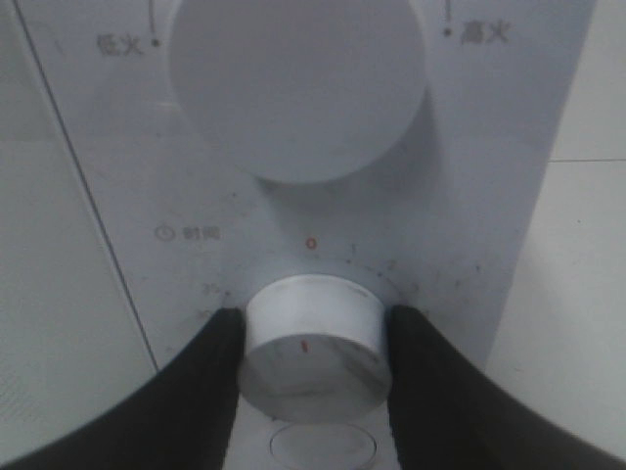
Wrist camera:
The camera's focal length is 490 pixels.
depth of point <82, 386>
Round it. Reply in plain English.
Answer:
Point <82, 386> sits 0.15 m from the camera.
What is the Euclidean distance between point <65, 26> and point <82, 386>? Round it. Reply in plain English.
Answer:
The estimated distance from point <82, 386> to point <65, 26> is 0.11 m.
camera to point <564, 211> distance pls
Round it. Reply in plain English.
Answer:
The distance from the camera to point <564, 211> comes out to 0.34 m.
